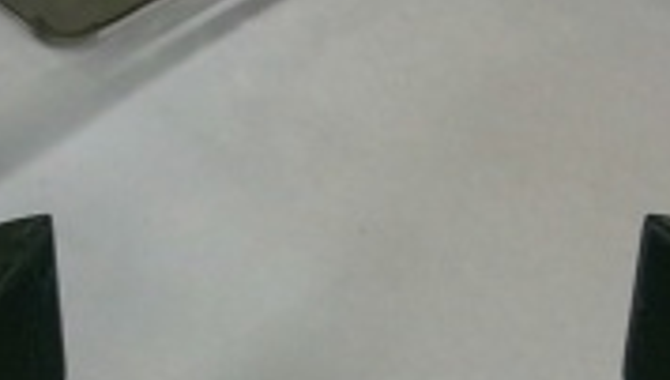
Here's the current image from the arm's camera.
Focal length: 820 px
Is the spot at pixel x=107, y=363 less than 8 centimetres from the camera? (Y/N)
N.
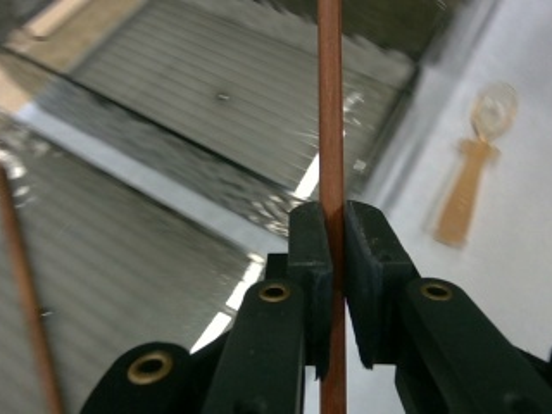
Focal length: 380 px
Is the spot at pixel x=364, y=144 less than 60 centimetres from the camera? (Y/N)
Y.
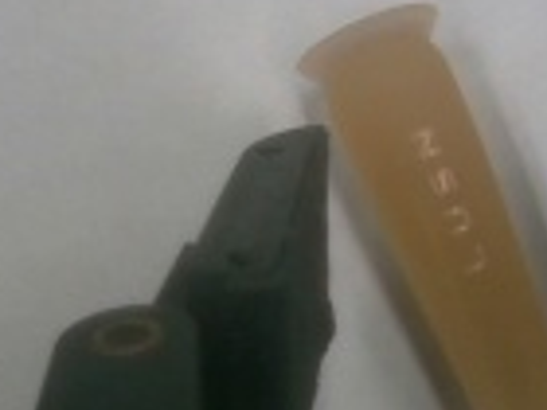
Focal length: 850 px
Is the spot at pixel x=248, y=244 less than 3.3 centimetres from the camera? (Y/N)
N.
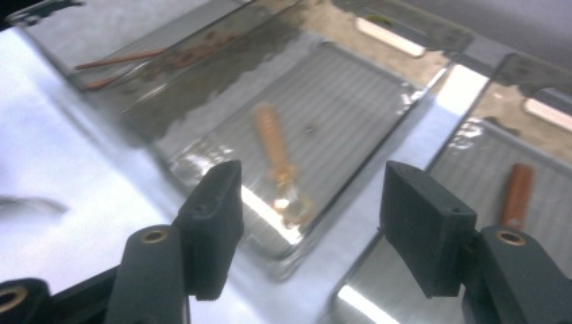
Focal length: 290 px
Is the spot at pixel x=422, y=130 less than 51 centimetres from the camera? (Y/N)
Y.
